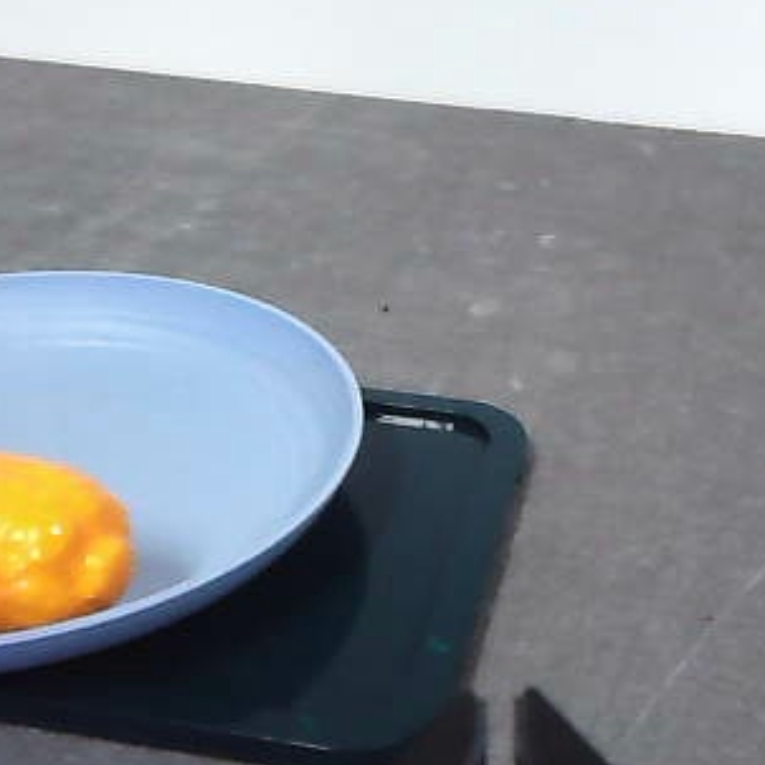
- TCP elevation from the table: 0.122 m
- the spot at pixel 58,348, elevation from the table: 0.015 m
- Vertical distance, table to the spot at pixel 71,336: 0.018 m
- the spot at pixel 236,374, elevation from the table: 0.017 m
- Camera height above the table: 0.214 m
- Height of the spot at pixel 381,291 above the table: 0.000 m
